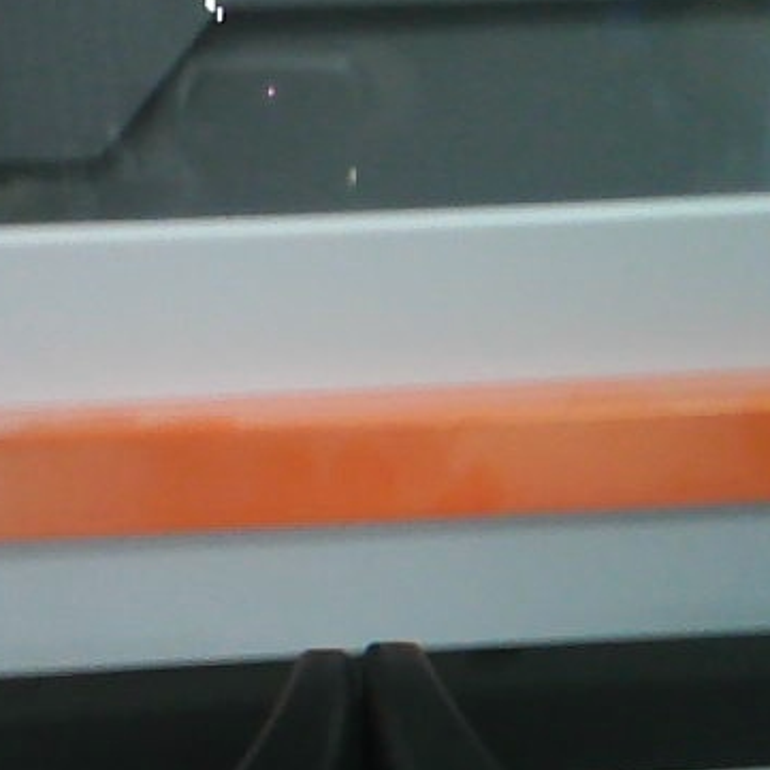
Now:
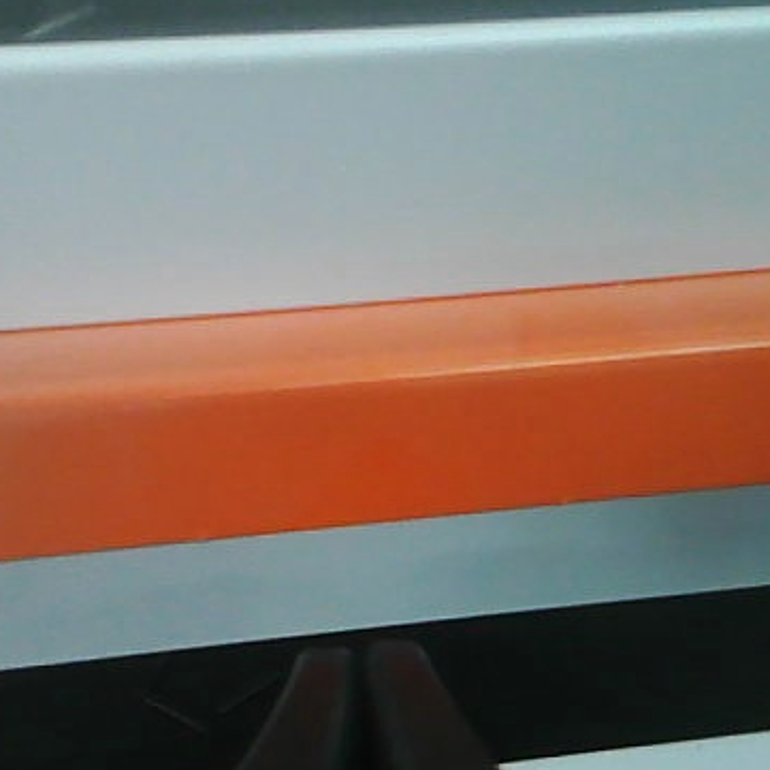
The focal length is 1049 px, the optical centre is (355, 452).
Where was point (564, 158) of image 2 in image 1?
[629, 272]
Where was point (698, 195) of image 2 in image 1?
[722, 301]
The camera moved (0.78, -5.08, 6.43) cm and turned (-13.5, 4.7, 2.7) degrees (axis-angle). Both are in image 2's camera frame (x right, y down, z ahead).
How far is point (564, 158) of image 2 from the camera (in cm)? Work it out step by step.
Match in image 1: (629, 272)
Lens distortion: small
Corrected for the turn = (629, 272) rotated by (13.5, -4.7, -2.7) degrees = (540, -4)
Disparity in y = -4 - 158 = -162 px
Pixels from centre = -4 - 452 = -456 px
Depth = (focal length * move down - pixels from centre * move ahead) / disparity = (1049 * (-5.08) - (-456) * 6.43) / (-162) = (-5328.92 - (-2932.08)) / (-162) = -2396.84 / (-162) = 14.8 cm
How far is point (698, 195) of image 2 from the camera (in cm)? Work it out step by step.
Match in image 1: (722, 301)
Lens distortion: small
Corrected for the turn = (722, 301) rotated by (13.5, -4.7, -2.7) degrees = (635, 26)
Disparity in y = 26 - 195 = -169 px
Pixels from centre = 26 - 452 = -426 px
Depth = (focal length * move down - pixels from centre * move ahead) / disparity = (1049 * (-5.08) - (-426) * 6.43) / (-169) = (-5328.92 - (-2739.18)) / (-169) = -2589.74 / (-169) = 15.3 cm
